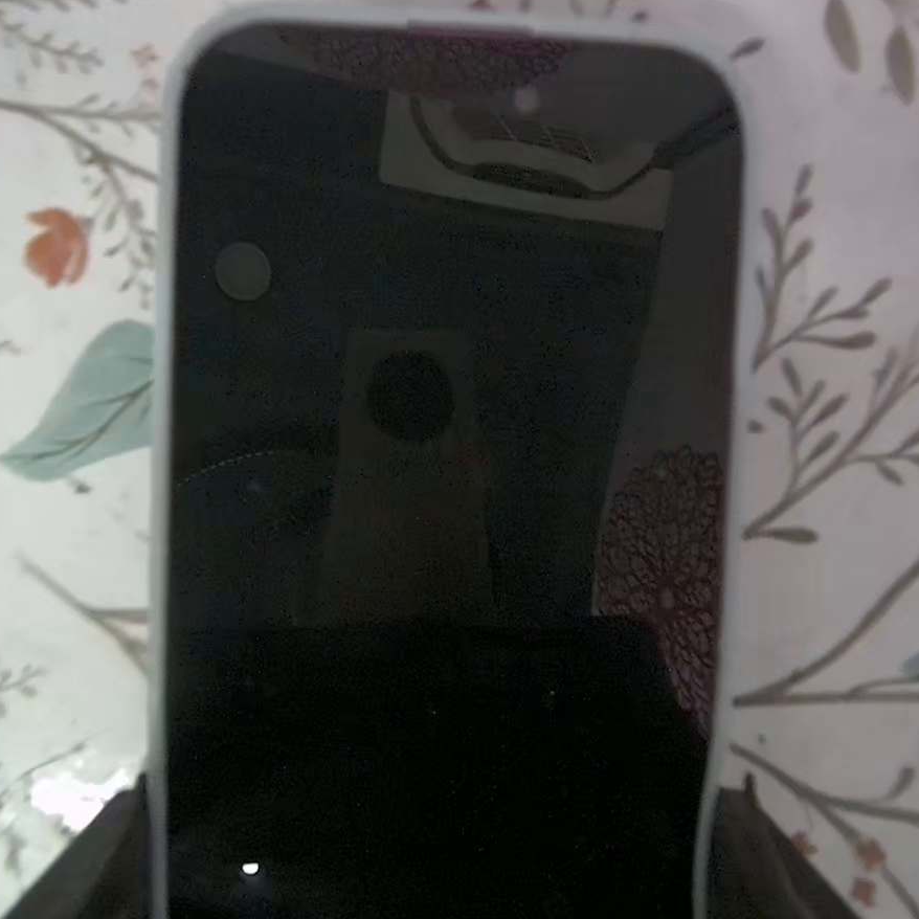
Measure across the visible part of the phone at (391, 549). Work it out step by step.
True size ≈ 8.0 cm
Edge pixels: (156, 539), (722, 564)
Size in the image = sqrt((722 - 156)^2 + (564 - 539)^2) = 567 px
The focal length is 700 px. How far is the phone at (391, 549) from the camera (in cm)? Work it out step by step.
Depth = focal length * true size / size in the image = 700 * 8.0 / 567 = 9.9 cm
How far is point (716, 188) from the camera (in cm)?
9.8
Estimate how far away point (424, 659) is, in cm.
9.8
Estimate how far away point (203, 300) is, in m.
0.099
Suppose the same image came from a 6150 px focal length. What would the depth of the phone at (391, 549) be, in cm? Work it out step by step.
Depth = focal length * true size / size in the image = 6150 * 8.0 / 567 = 86.8 cm
